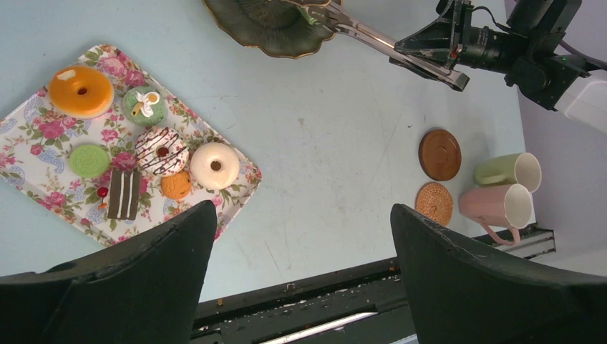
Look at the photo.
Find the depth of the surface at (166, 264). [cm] The surface at (166, 264) sits about 9.7 cm away.
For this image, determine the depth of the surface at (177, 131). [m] That's 0.457 m.
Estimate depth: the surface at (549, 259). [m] Its depth is about 0.768 m.
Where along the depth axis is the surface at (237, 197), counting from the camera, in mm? That's 482 mm.
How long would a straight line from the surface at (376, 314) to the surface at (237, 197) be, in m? About 0.333 m.
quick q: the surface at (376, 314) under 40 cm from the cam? No.
